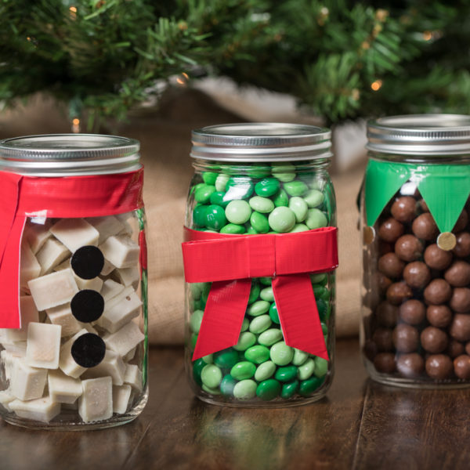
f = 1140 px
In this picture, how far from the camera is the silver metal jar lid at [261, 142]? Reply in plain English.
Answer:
The range from the camera to the silver metal jar lid at [261, 142] is 71.3 cm.
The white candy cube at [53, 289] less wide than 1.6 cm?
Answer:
no
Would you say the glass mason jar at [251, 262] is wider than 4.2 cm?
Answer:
yes
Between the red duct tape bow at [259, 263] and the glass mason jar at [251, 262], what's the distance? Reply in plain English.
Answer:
A string stretched from the red duct tape bow at [259, 263] to the glass mason jar at [251, 262] would measure 0.5 cm.
